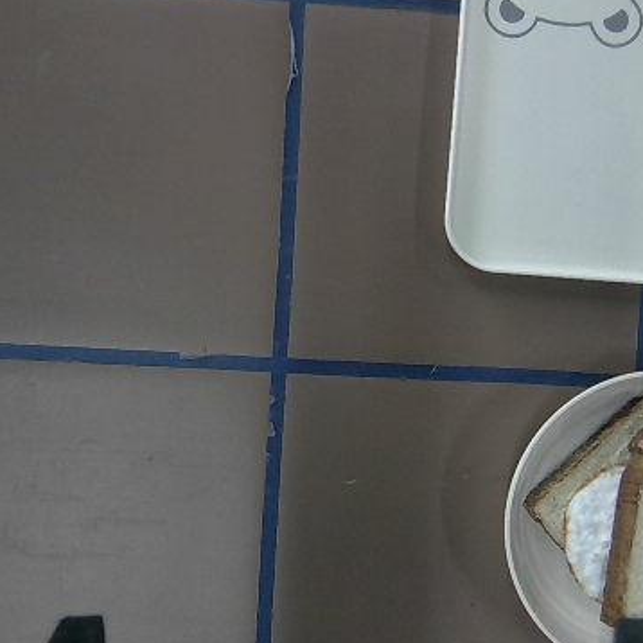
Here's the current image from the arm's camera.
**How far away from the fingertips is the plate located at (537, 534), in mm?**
~416 mm

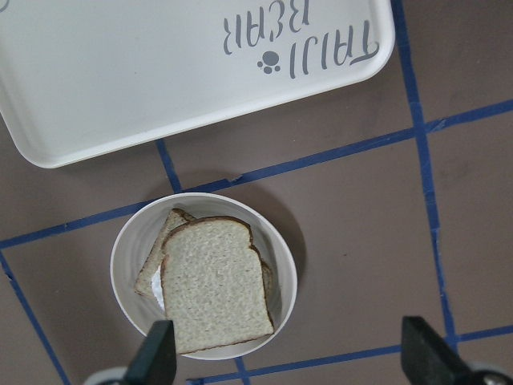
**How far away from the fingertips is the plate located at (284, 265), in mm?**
~226 mm

